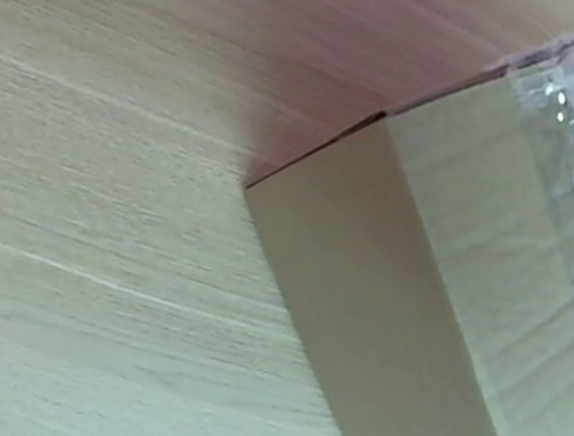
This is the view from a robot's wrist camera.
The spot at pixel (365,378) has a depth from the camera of 25.6 centimetres.
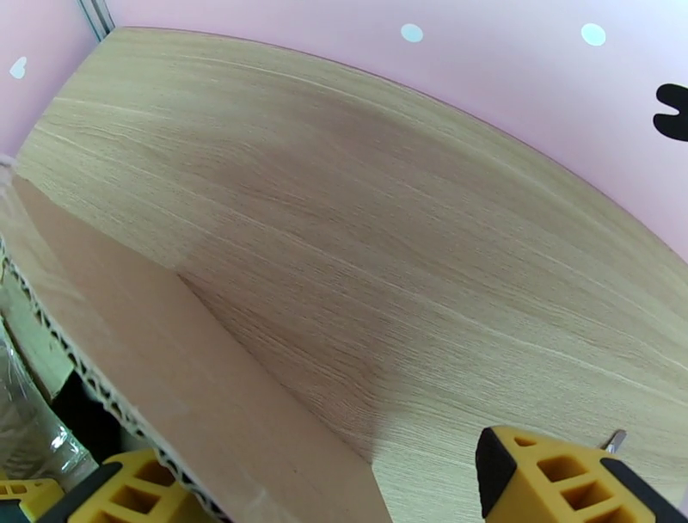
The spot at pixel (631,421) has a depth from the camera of 28.1 centimetres.
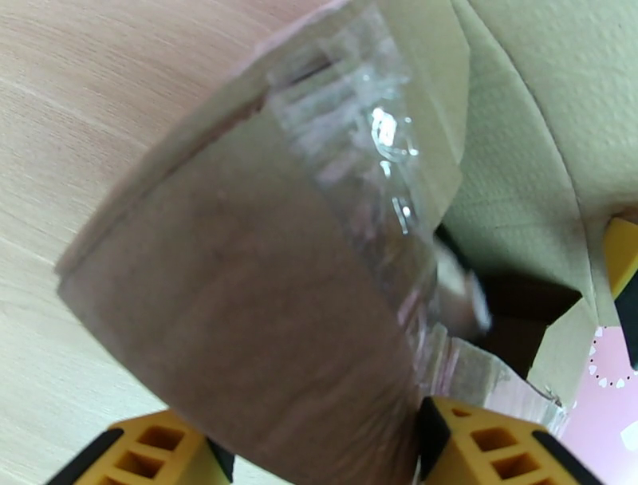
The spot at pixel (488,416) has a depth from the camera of 7.1 centimetres.
